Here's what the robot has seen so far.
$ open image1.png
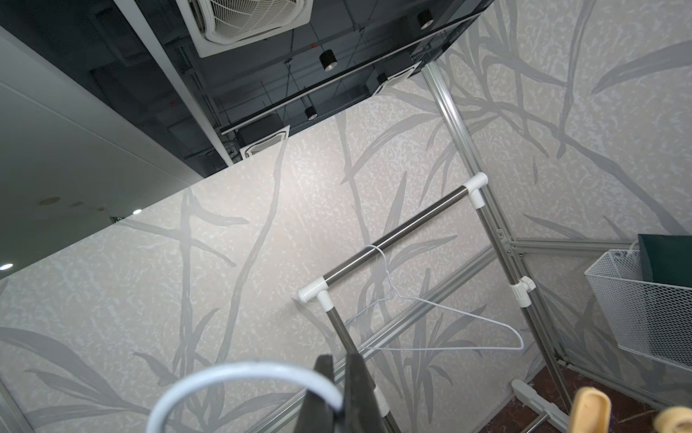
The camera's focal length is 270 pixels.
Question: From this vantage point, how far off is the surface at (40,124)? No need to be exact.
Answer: roughly 1741 mm

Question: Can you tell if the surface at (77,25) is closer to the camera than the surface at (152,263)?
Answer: no

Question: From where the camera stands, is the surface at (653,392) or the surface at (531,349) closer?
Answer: the surface at (653,392)

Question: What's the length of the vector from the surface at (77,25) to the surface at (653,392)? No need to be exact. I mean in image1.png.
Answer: roughly 3194 mm

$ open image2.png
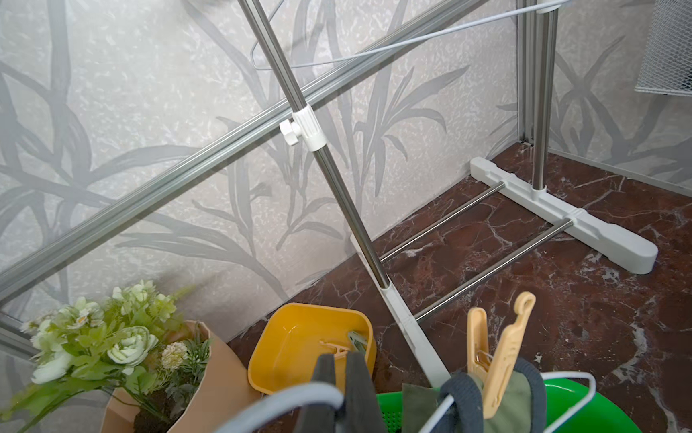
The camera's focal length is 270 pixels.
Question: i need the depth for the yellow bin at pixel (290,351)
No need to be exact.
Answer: roughly 582 mm

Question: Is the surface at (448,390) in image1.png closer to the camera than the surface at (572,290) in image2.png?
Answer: no

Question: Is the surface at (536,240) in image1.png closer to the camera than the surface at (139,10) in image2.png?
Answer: no

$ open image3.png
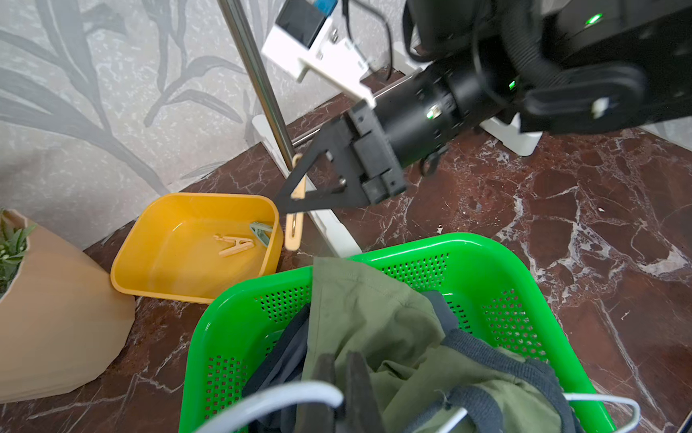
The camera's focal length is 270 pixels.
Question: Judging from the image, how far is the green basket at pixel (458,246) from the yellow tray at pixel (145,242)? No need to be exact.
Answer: roughly 480 mm

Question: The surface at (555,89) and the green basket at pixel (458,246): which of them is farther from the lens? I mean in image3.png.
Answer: the green basket at pixel (458,246)

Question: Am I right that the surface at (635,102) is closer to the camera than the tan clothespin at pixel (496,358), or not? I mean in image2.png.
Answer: no

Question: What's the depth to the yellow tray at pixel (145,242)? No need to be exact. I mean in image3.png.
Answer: roughly 444 mm

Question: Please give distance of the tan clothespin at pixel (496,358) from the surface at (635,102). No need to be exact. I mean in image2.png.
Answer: roughly 697 mm

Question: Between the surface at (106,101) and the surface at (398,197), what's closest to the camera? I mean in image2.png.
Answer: the surface at (106,101)

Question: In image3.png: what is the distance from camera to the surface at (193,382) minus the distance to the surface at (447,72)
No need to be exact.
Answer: roughly 84 mm

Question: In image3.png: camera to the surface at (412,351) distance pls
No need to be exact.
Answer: roughly 277 mm

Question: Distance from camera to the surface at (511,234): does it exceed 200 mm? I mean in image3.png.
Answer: yes

